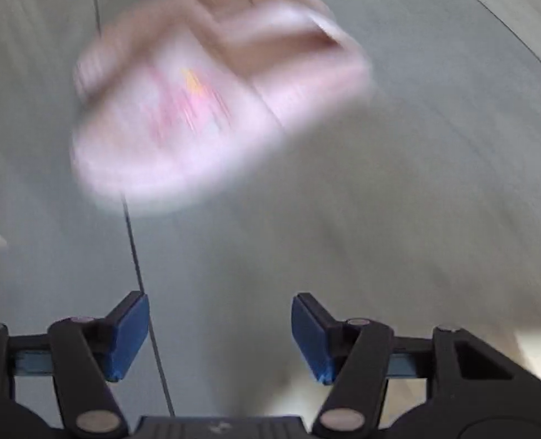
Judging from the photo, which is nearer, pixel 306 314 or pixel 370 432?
pixel 370 432

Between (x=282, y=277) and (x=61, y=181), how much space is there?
0.168 metres

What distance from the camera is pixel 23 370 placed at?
0.078m

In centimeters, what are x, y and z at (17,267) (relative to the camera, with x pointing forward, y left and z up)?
(23.5, 16.3, -3.2)

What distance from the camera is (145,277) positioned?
0.760 feet

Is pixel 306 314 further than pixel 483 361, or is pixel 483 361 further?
pixel 306 314

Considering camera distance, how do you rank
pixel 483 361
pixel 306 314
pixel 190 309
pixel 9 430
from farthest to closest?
pixel 190 309, pixel 306 314, pixel 483 361, pixel 9 430

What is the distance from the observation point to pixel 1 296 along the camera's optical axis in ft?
0.740

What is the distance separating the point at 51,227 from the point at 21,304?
5.6cm

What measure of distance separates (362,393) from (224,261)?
172 mm

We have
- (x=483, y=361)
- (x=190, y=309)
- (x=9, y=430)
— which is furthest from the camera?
(x=190, y=309)

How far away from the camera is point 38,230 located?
0.248 metres

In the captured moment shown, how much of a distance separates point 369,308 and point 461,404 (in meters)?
0.157

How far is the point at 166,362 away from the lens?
0.208 metres

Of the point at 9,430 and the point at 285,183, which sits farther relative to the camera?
the point at 285,183

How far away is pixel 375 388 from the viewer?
7.1 cm

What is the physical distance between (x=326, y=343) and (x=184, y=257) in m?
0.150

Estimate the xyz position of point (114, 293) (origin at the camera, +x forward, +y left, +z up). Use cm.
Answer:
(22.8, 8.9, -4.3)

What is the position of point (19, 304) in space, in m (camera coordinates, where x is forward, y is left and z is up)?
(0.224, 0.155, -0.054)

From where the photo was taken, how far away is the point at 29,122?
298mm

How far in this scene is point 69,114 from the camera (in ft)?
0.988

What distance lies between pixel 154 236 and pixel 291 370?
11.2 cm

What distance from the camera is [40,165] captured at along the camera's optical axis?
0.275 meters
